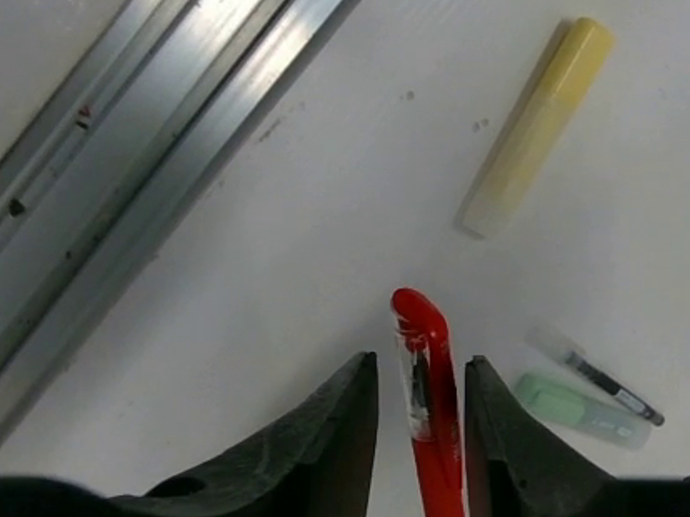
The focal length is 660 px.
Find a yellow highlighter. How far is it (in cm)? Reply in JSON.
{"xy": [539, 127], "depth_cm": 32.8}
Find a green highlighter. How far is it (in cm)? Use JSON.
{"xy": [580, 411], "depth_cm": 41.0}
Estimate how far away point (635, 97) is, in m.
0.358
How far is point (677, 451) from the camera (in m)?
0.486
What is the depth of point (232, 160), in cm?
28.6
